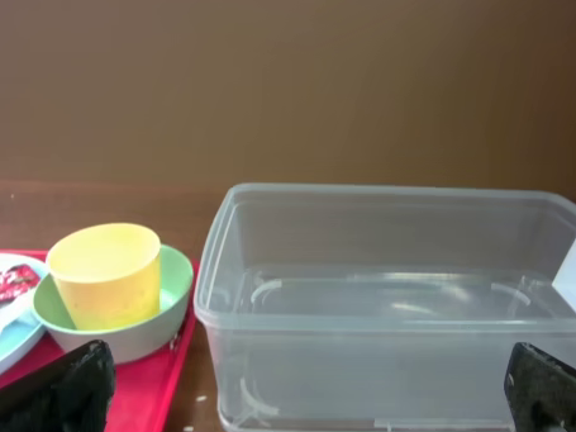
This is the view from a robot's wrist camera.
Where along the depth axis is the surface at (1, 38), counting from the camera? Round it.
21 in

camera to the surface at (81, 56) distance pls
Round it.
22 in

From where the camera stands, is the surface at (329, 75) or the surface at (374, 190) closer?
the surface at (374, 190)

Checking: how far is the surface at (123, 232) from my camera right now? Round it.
13 in

